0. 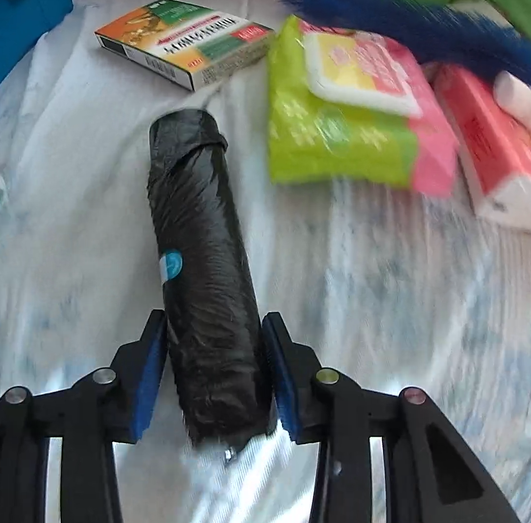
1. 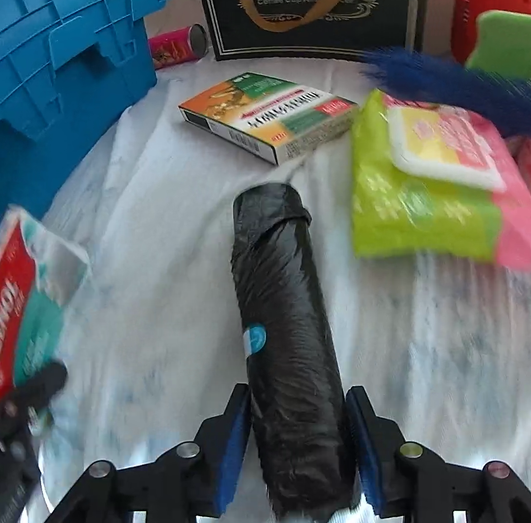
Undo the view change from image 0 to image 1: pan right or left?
right
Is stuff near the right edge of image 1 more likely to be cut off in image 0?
no
